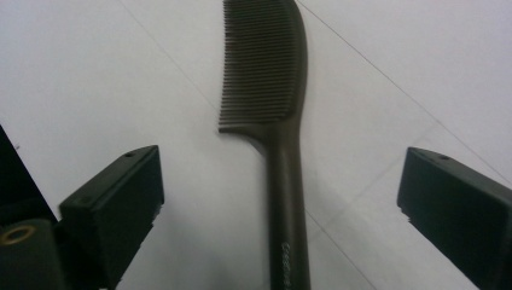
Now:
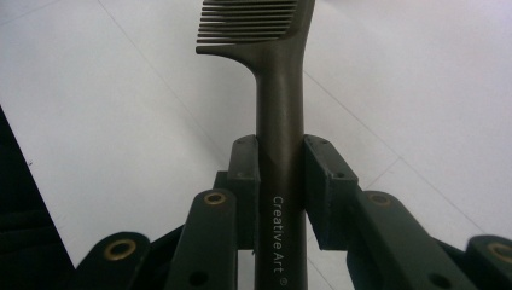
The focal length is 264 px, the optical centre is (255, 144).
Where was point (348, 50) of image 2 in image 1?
out of view
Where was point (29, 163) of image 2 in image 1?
[16, 147]
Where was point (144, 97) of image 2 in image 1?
[135, 63]
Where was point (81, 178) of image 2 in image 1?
[75, 161]
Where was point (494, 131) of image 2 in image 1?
out of view
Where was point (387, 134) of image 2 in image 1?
[422, 94]
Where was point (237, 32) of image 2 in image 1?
moved
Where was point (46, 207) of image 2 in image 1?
[42, 195]
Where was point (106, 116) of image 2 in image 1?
[95, 89]
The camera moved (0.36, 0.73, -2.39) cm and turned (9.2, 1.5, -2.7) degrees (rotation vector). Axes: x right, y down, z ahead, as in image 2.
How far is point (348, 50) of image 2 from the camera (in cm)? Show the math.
Same point in image 1: out of view, so can't triangulate
Depth by eye ~ 22.0 cm
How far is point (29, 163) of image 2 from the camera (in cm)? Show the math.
Same point in image 1: (16, 147)
Lens distortion: small
With the camera's turn undone = (16, 147) rotated by (-9.2, -1.5, 2.7) degrees = (-1, 178)
Disparity in x = -1 - 29 = -30 px
Pixels from centre = -1 - 255 = -256 px
Depth = (focal length * move right - pixels from centre * move ahead) / disparity = (264 * 0.36 - (-256) * (-2.39)) / (-30) = (95.04 - 611.84) / (-30) = -516.8 / (-30) = 17.2 cm
